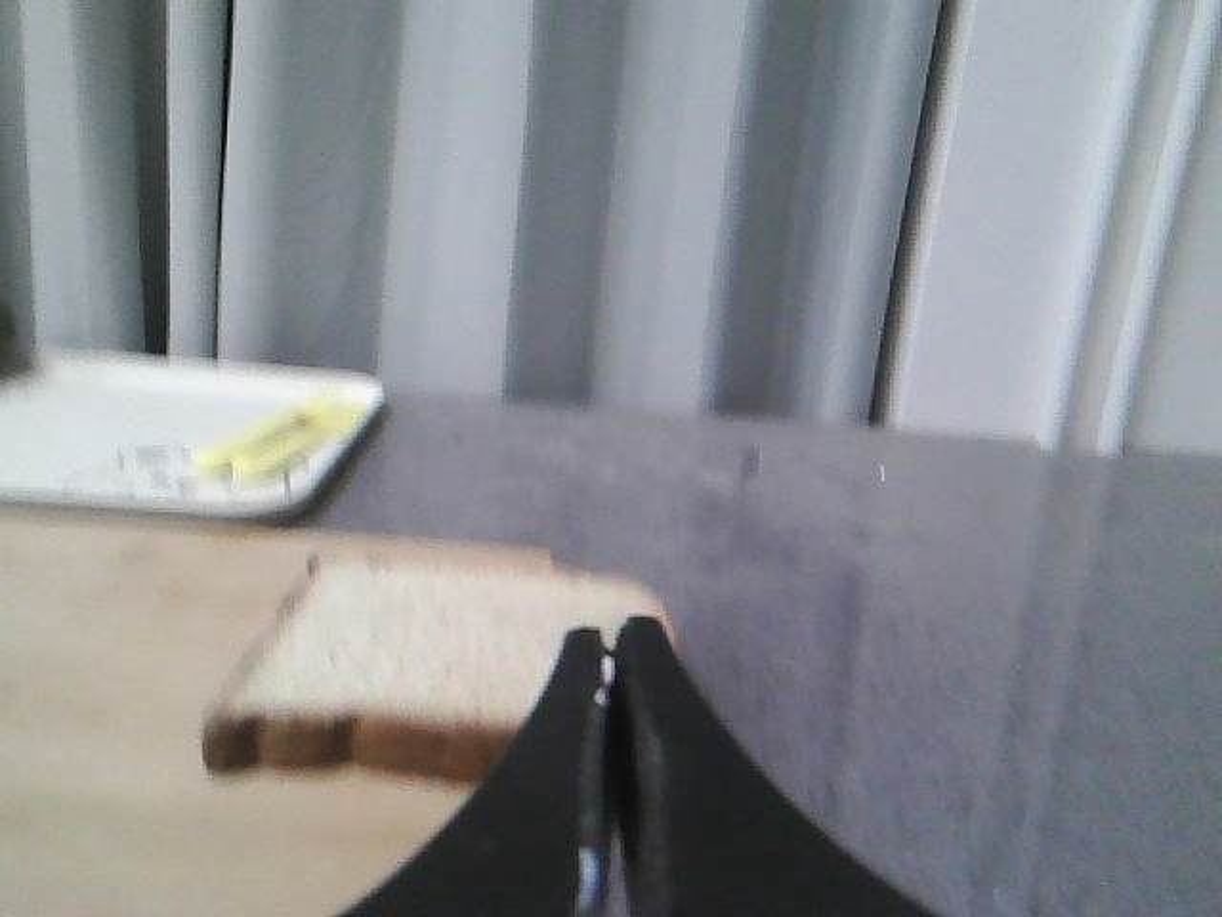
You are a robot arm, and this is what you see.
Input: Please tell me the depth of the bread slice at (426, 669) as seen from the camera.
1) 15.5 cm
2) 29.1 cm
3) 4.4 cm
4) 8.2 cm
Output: 2
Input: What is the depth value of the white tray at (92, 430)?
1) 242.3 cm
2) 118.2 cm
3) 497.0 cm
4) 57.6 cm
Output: 4
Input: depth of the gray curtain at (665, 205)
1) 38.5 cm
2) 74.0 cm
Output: 2
